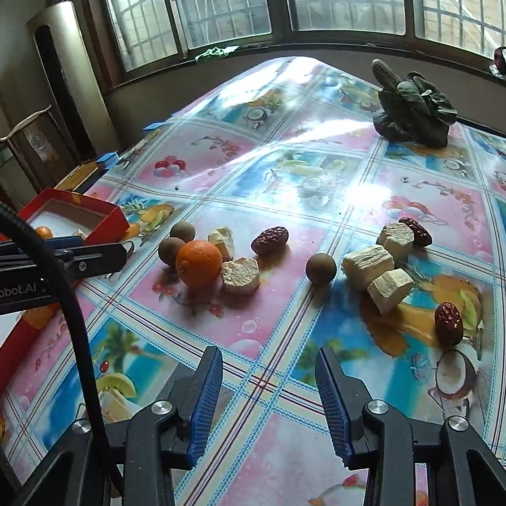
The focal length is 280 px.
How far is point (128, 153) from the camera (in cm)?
36.3
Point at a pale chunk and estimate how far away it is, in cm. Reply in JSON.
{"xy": [241, 276], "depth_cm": 19.0}
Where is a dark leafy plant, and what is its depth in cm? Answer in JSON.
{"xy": [414, 107], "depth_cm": 29.4}
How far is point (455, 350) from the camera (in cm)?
14.4
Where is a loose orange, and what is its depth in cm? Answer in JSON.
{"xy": [199, 263], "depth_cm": 18.3}
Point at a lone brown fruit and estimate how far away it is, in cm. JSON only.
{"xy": [320, 268], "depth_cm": 17.9}
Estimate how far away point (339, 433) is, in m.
0.074
